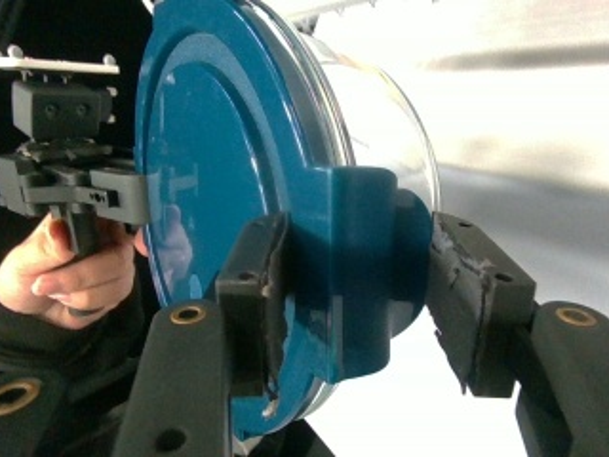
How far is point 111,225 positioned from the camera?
29.3 cm

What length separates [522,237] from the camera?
0.896ft

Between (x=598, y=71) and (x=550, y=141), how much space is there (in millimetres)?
50

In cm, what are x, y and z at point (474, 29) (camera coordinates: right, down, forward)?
(14.2, -16.6, 34.0)

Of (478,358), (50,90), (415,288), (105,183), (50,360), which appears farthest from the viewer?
(50,360)

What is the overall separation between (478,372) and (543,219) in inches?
9.22

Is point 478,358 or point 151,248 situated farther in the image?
point 151,248

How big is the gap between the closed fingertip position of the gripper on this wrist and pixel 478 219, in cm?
22.3

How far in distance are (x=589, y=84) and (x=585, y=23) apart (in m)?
0.05

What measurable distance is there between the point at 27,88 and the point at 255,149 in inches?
8.34

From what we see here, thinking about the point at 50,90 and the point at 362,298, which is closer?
the point at 362,298

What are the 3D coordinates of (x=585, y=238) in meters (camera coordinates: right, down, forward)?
(0.170, 0.006, 0.244)

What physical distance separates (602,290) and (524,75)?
0.16m

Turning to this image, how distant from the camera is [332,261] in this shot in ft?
0.27

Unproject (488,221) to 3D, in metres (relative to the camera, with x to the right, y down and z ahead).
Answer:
(0.133, -0.005, 0.295)

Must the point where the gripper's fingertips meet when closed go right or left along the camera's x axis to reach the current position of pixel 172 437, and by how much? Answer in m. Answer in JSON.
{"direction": "left", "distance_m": 0.025}

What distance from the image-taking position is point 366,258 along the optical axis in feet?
0.27

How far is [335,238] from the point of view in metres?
0.08

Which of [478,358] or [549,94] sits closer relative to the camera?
[478,358]

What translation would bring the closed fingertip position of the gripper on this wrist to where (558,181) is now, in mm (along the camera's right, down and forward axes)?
(148, -36, 142)

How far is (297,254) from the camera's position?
0.299 ft

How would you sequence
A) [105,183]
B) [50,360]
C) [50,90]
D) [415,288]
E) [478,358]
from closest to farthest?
[478,358], [415,288], [105,183], [50,90], [50,360]

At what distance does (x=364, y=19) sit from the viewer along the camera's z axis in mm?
490

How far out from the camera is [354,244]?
0.08 metres

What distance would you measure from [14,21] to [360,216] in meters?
1.08

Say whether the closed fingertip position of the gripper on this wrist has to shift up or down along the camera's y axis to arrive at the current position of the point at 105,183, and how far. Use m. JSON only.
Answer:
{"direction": "up", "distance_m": 0.030}

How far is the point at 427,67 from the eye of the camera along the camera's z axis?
0.37m
